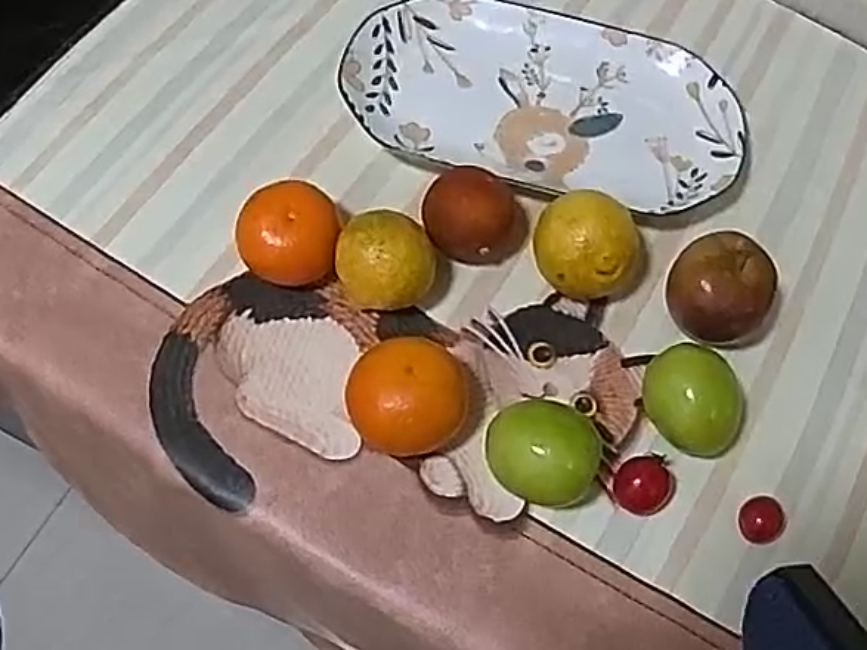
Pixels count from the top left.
Operator: If someone assumed the brown apple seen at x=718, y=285 was exactly as large as the oval patterned plate seen at x=547, y=99, would they overestimate or underestimate the size of the brown apple?
Robot: Overestimate
Operator: On the horizontal interval spanning the centers of the brown apple and the yellow fruit seen at x=587, y=245, which end, left or right, is the brown apple at?
Robot: Right
Operator: Held up at the same distance, which would hide a larger area of the wall behind it, the brown apple or the oval patterned plate seen at x=547, y=99?
Robot: The oval patterned plate
Operator: Viewed from the camera, which direction does the yellow fruit seen at x=587, y=245 move if it trades places with the brown apple: right or left?
Robot: Right
